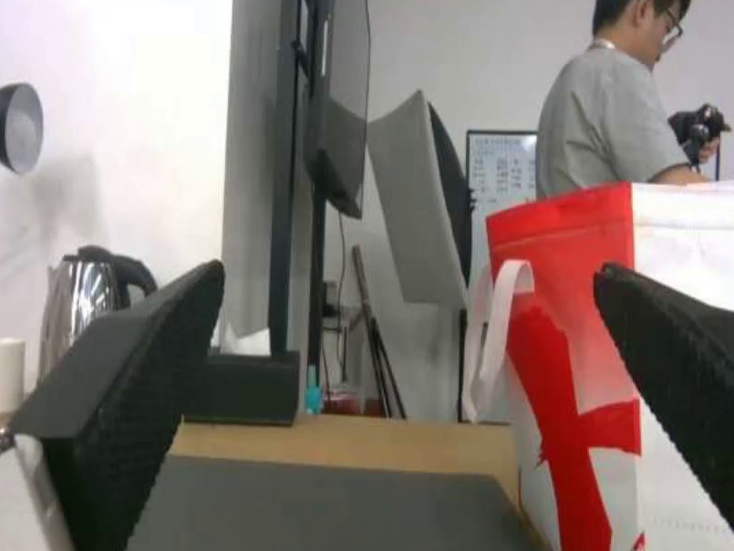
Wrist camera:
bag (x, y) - (589, 331)
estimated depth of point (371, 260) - 3.06 m
